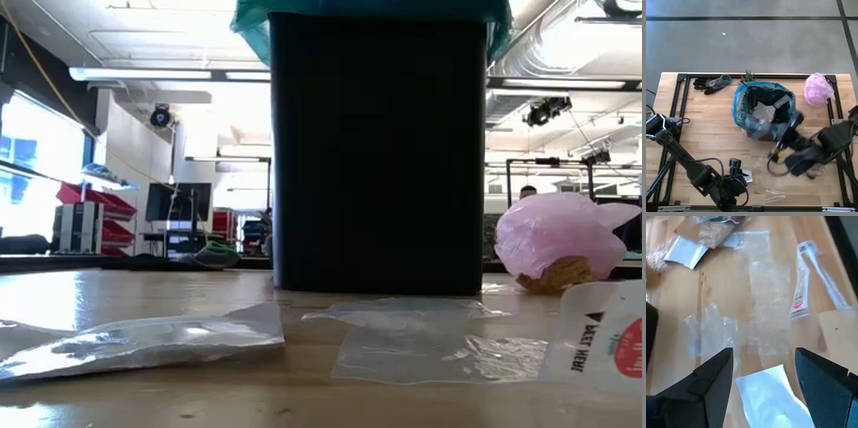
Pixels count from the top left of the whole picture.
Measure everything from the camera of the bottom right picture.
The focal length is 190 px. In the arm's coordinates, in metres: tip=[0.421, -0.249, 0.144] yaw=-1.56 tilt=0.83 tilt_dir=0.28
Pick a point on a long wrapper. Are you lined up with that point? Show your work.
Long wrapper: pixel (803, 293)
Where the gripper would land if it went straight down: (787, 387)
Gap right in the image ≈ 0.035 m
Gap up in the image ≈ 0.130 m
Image right, in the arm's axes = (cos(yaw), sin(yaw)) = (cos(-1.56), sin(-1.56)) = (0.011, -1.000)
Image up, in the arm's axes = (-sin(yaw), cos(yaw)) = (1.000, 0.011)
Move = gap right * image right + gap up * image up = 0.035 * (0.011, -1.000) + 0.130 * (1.000, 0.011) = (0.130, -0.034) m
Target = tip + move = (0.421, -0.249) + (0.130, -0.034) = (0.551, -0.283) m
Distance to move = sqrt(0.130^2 + (-0.034)^2) = 0.134 m
Lined up (within 0.02 m)? 0.134 >= 0.02, so no
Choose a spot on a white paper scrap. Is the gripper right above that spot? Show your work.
White paper scrap: pixel (771, 393)
Where the gripper would land if it went straight down: (787, 387)
Gap right in the image ≈ -0.021 m
Gap up in the image ≈ -0.007 m
Image right, in the arm's axes = (cos(yaw), sin(yaw)) = (cos(-1.56), sin(-1.56)) = (0.011, -1.000)
Image up, in the arm's axes = (-sin(yaw), cos(yaw)) = (1.000, 0.011)
Move = gap right * image right + gap up * image up = -0.021 * (0.011, -1.000) + (-0.007) * (1.000, 0.011) = (-0.007, 0.021) m
Target = tip + move = (0.421, -0.249) + (-0.007, 0.021) = (0.414, -0.228) m
Distance to move = sqrt((-0.007)^2 + 0.021^2) = 0.022 m
Lined up (within 0.02 m)? 0.022 >= 0.02, so no
